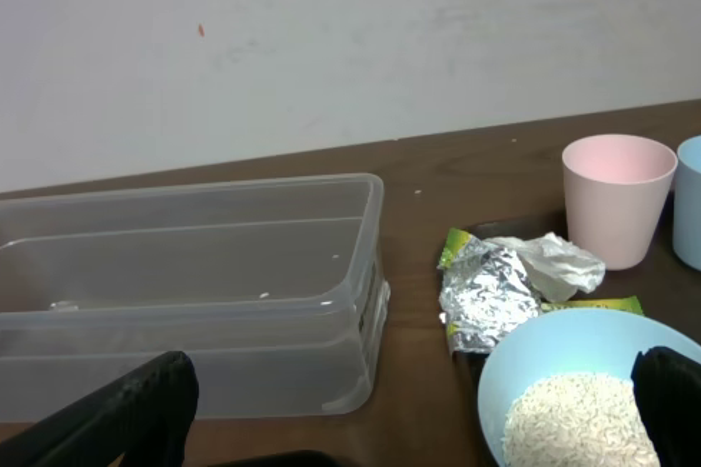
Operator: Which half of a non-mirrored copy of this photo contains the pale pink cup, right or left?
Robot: right
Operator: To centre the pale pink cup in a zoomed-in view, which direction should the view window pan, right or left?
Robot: right
